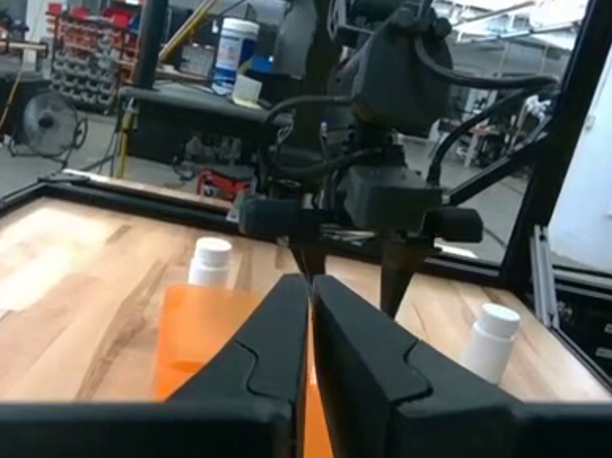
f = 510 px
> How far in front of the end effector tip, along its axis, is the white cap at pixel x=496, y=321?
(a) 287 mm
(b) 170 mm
a
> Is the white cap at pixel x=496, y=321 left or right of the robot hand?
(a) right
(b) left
a
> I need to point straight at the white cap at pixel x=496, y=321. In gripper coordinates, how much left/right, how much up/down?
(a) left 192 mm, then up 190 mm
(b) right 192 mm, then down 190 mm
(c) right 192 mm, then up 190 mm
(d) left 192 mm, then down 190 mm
b
